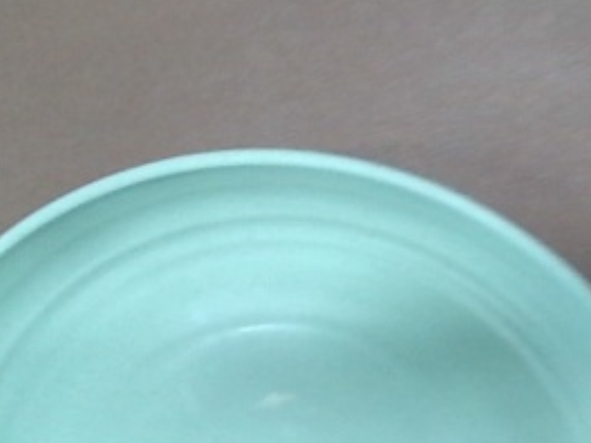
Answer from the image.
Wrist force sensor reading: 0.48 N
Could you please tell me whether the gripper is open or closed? The gripper isn't visible.
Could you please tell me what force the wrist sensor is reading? The wrist force sensor is reading 0.48 N.
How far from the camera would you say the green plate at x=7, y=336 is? 20.9 cm
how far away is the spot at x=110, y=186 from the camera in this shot 19.3 cm
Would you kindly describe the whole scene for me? A round, mint-green dish with a smooth rim and faint rings inside fills the lower part of the view. It sits against a plain brownish-grey surface. The dish is only partly visible, and the picture is slightly blurry.
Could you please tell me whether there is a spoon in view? No, there is no spoon in view.
